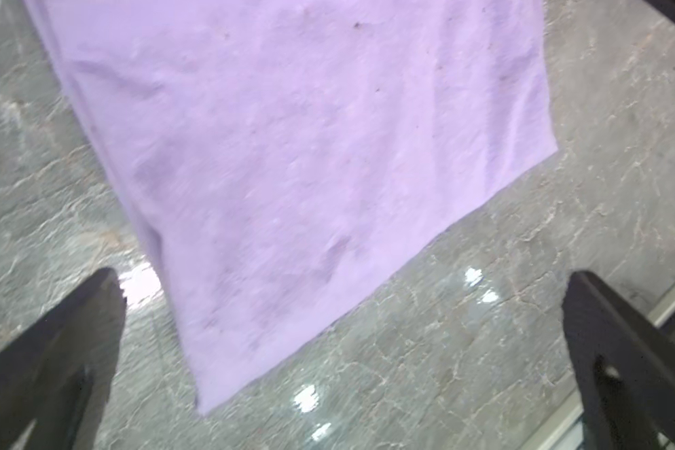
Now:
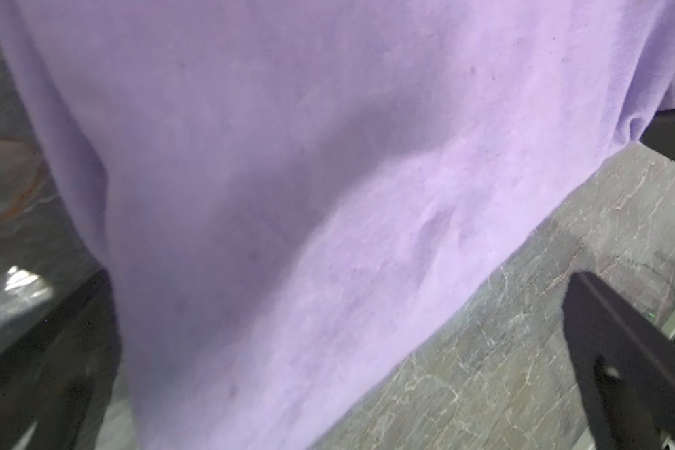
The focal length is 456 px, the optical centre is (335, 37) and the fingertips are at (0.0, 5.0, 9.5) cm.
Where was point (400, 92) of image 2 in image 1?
[302, 181]
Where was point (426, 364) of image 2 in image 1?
[350, 354]
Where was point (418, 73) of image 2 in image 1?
[311, 170]
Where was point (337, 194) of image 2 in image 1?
[270, 238]
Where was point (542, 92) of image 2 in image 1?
[411, 161]
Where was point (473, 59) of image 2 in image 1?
[348, 155]
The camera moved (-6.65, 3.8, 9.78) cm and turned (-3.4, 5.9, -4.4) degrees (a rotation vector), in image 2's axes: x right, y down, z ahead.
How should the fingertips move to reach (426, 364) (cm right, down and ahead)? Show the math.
Same point in image 1: (350, 354)
Lens distortion: small
With the camera's turn undone = (350, 354) rotated by (3.4, -5.9, 4.4) degrees = (281, 315)
Disparity in x = 281 - 426 = -145 px
Pixels from centre = 281 - 335 = -54 px
Depth = (focal length × move right - pixels from centre × move ahead) / disparity = (456 × (-6.65) - (-54) × 9.78) / (-145) = (-3032.4 - (-528.12)) / (-145) = -2504.28 / (-145) = 17.3 cm
Right of the camera ≈ 3.4 cm
Down from the camera ≈ 11.6 cm
Offset = (right, down, depth) - fingertips = (3.4, 11.6, 17.3) - (0.0, 5.0, 9.5) = (3.4, 6.6, 7.8) cm
Is that point where the fingertips would close? no
